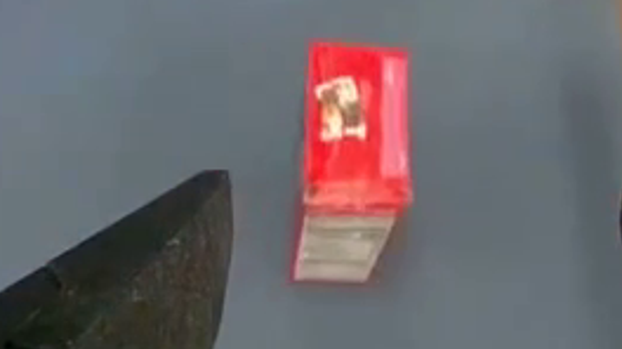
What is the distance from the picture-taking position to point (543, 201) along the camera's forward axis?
0.433 meters

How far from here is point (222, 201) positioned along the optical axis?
0.101 m

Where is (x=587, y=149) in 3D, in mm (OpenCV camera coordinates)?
(166, -15, 448)

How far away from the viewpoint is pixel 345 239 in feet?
1.108

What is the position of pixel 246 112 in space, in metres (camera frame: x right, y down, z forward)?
(-0.036, -0.036, 0.438)

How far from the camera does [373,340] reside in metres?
0.396

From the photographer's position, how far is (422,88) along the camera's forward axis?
0.455 m

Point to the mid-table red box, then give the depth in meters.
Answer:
(349, 161), 0.295 meters

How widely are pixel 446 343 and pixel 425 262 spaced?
0.042m

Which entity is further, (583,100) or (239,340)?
(583,100)

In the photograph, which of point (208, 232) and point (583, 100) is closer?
point (208, 232)

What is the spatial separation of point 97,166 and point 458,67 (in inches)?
8.55

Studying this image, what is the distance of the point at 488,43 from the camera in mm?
471

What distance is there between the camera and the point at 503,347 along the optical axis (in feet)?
1.310

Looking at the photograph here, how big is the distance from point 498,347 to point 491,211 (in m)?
0.074

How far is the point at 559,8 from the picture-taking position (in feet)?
1.599

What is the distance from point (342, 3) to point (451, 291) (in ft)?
0.619

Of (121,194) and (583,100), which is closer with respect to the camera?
(121,194)
